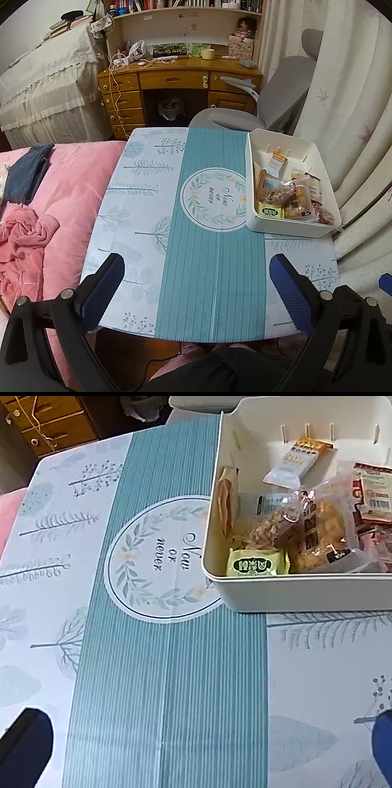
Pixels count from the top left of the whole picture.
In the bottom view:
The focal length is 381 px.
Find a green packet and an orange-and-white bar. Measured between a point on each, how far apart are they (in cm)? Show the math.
Green packet: pixel (256, 564), depth ≈ 39.1 cm
Orange-and-white bar: pixel (298, 462), depth ≈ 50.6 cm
Difference across the image ≈ 17.7 cm
Depth difference = 50.6 − 39.1 = 11.5 cm
Distance = √(difference across the image² + depth difference²) = √(17.7² + 11.5²) = 21.1 cm
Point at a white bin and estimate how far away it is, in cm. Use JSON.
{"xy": [326, 595], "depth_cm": 38.2}
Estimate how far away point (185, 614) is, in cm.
46.0
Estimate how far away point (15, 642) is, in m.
0.497
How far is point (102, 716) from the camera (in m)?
0.417
